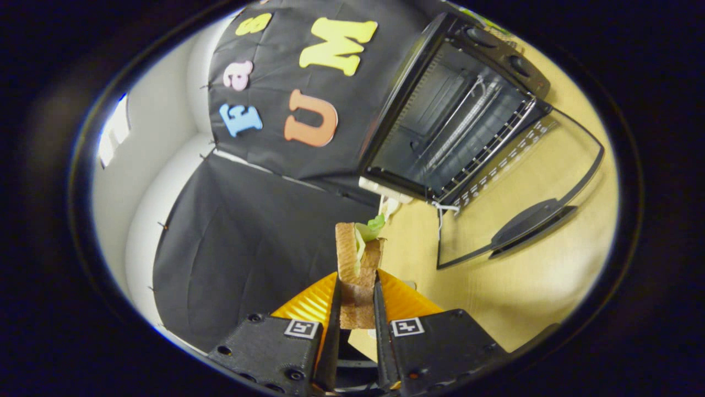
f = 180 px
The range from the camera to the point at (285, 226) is 91.4 centimeters.
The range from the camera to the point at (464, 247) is 24.5 centimeters.
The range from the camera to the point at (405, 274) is 37.1 centimeters.
